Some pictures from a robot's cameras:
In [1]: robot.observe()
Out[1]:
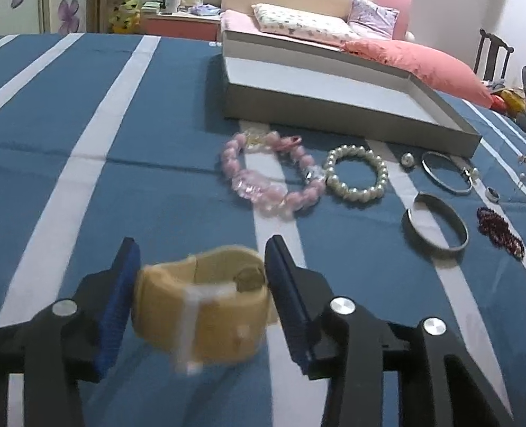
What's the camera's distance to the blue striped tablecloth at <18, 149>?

About 19.2 centimetres

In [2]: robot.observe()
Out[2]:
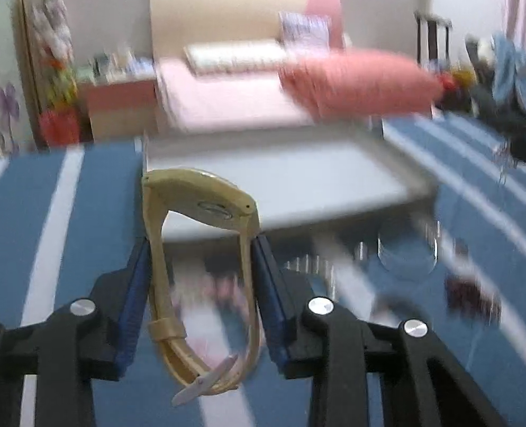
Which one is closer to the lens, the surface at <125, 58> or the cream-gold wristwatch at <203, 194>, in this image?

The cream-gold wristwatch at <203, 194>

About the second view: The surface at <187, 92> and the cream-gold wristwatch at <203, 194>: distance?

About 157.1 centimetres

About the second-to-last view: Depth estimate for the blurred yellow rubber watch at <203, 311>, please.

About 9.8 centimetres

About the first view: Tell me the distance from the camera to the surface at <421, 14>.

About 213.4 centimetres

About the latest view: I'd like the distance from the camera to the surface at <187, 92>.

About 152.7 centimetres

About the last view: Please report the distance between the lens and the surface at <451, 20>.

About 224.7 centimetres

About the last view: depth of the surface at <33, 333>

About 6.3 centimetres

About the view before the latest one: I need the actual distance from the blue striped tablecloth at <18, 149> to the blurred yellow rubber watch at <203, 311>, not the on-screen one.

About 20.5 centimetres

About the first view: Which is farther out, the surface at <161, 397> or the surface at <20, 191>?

The surface at <20, 191>

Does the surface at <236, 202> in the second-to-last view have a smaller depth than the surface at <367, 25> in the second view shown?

Yes

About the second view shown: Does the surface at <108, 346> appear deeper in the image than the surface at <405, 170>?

No

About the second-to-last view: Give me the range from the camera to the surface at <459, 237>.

About 24.1 centimetres

